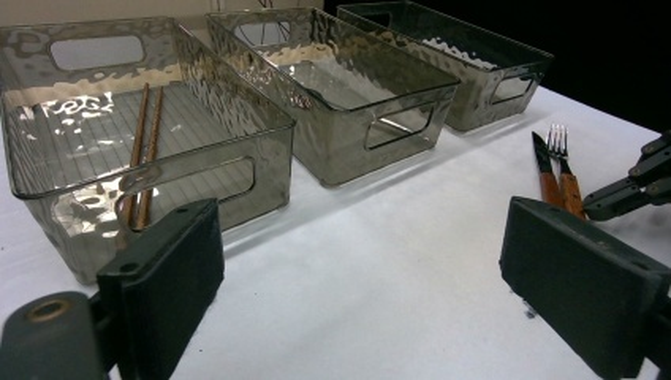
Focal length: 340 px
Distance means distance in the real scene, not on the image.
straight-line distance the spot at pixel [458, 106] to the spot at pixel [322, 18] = 9 inches
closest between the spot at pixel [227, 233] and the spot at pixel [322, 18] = the spot at pixel [227, 233]
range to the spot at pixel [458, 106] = 15 inches
